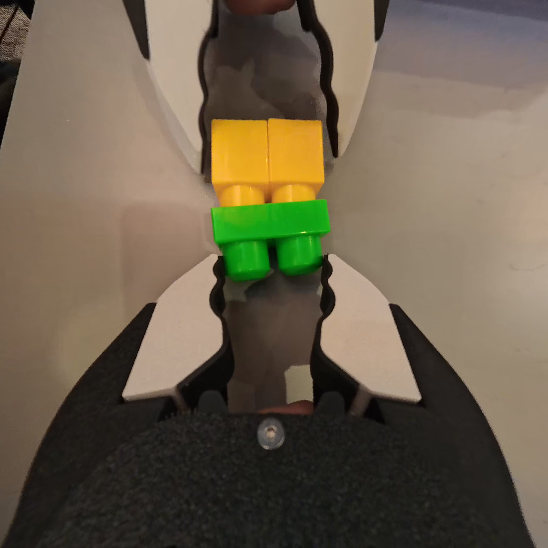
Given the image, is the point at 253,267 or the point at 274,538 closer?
the point at 274,538

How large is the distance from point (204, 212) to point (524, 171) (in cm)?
24.1

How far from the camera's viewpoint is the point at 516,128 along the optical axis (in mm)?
179

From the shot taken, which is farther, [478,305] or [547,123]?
[547,123]

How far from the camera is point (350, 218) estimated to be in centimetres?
16.2

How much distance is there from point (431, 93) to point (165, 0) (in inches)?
7.40

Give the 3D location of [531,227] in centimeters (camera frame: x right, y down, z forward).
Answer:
(19.0, -3.4, 17.0)

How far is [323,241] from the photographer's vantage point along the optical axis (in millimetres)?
158

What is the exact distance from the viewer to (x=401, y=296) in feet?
0.515

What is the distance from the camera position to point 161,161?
0.156m

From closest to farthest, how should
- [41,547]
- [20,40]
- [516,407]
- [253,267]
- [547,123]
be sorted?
[41,547], [253,267], [516,407], [547,123], [20,40]

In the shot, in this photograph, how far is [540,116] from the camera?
0.182 metres

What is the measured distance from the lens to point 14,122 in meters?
0.152

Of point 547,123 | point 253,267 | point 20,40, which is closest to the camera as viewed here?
point 253,267

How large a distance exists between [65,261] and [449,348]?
256 millimetres

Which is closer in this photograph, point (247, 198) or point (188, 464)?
point (188, 464)

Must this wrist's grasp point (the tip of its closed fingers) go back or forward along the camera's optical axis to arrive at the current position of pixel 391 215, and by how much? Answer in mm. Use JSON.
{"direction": "forward", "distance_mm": 20}

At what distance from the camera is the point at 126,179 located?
0.503 feet

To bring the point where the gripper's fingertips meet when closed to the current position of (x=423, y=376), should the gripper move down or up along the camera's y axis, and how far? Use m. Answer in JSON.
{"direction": "down", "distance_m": 0.038}

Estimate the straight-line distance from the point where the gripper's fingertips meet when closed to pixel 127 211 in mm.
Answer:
101

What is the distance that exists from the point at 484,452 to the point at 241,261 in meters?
0.107

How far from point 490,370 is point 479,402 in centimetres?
2.3

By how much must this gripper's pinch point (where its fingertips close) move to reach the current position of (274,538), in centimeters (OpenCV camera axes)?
(0.1, 5.2, -10.7)

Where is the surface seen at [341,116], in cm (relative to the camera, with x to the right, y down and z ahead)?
(3.9, -9.0, 13.2)

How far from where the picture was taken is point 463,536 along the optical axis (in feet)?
0.122

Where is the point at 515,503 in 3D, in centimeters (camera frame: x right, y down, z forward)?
(4.5, 4.3, 4.3)
